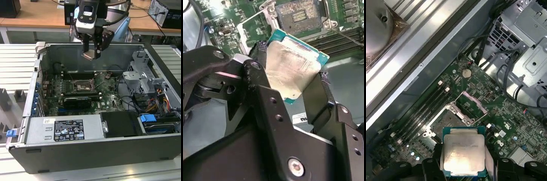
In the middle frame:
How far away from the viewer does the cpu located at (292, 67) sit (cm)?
around 14 cm
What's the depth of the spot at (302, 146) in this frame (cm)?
around 8 cm
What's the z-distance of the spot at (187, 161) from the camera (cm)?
around 6 cm
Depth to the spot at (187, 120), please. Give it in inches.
around 14 in
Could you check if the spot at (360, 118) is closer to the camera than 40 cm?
yes
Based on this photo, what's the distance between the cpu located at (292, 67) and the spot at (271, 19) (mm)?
around 168 mm
